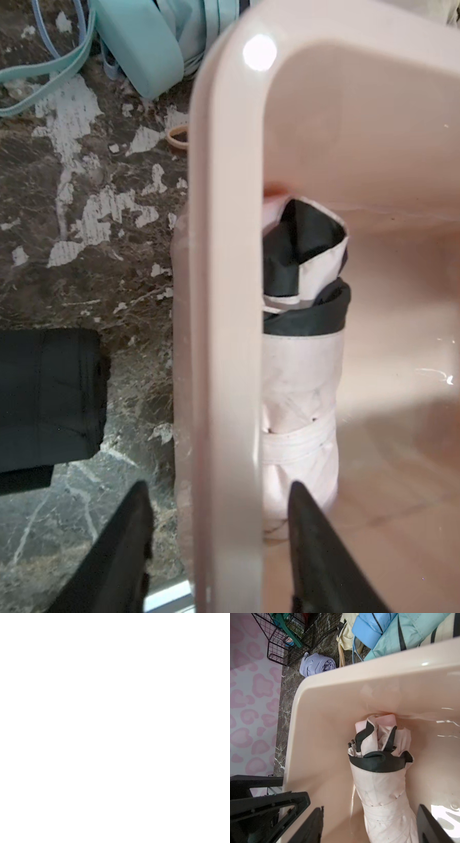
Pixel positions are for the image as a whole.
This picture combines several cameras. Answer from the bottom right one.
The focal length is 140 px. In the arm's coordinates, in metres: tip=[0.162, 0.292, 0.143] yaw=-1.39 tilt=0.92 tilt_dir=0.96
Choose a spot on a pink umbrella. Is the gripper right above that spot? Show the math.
Pink umbrella: pixel (380, 779)
Going straight down, the gripper lands at: (431, 787)
Offset right in the image ≈ -0.026 m
Offset up in the image ≈ 0.015 m
Image right, in the arm's axes = (cos(yaw), sin(yaw)) = (cos(-1.39), sin(-1.39)) = (0.180, -0.984)
Image up, in the arm's axes = (-sin(yaw), cos(yaw)) = (0.984, 0.180)
Move = offset right × image right + offset up × image up = -0.026 × (0.180, -0.984) + 0.015 × (0.984, 0.180) = (0.010, 0.028) m
Goal = tip + move = (0.162, 0.292) + (0.010, 0.028) = (0.172, 0.320) m
Length of the move = √(0.010² + 0.028²) = 0.030 m
Lined up (within 0.02 m)? 0.030 ≥ 0.02, so no
